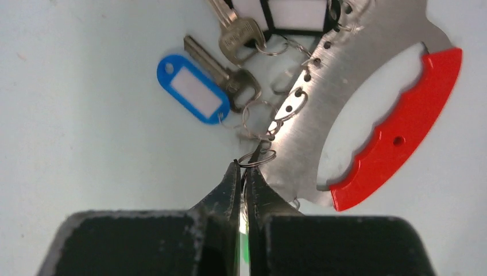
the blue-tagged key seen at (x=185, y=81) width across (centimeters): 2
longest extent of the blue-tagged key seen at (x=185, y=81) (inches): 2
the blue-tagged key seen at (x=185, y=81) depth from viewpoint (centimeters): 14
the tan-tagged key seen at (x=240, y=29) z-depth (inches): 5
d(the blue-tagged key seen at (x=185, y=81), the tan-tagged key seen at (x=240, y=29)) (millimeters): 43
